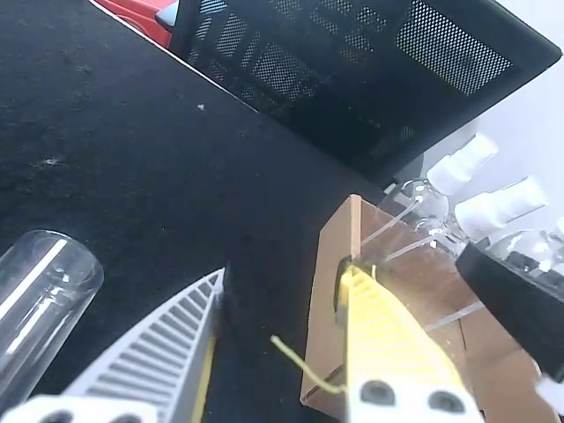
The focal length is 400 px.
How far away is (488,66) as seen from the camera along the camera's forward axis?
1.712 feet

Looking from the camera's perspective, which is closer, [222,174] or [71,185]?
[71,185]

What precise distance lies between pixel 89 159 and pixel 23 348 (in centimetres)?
12.8

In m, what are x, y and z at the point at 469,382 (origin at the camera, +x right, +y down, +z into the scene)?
(0.152, 0.136, 0.311)

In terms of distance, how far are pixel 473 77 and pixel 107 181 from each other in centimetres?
49.3

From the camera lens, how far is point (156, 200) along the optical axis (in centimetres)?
26.4

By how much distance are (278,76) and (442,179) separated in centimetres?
39.7

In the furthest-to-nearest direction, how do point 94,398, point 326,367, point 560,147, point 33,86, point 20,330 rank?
point 560,147 → point 33,86 → point 326,367 → point 20,330 → point 94,398

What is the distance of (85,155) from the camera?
10.18 inches

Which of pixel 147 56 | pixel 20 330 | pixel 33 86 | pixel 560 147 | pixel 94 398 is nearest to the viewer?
pixel 94 398

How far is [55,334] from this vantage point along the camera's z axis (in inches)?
7.07

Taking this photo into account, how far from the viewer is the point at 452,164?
0.260m

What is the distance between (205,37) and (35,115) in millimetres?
382

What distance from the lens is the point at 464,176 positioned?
26.1 cm

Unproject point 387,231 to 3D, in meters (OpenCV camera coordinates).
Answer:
(0.083, 0.019, 0.291)

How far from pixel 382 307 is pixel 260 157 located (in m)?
0.259

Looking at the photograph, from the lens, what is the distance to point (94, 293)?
0.667 ft

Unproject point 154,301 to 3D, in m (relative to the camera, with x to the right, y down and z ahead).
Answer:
(-0.064, 0.052, 0.218)

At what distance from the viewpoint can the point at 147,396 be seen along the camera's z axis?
0.071 metres

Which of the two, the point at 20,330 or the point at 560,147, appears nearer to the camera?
the point at 20,330

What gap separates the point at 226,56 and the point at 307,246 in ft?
1.310

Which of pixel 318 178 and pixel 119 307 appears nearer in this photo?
pixel 119 307

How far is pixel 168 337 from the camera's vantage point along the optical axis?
0.287 feet
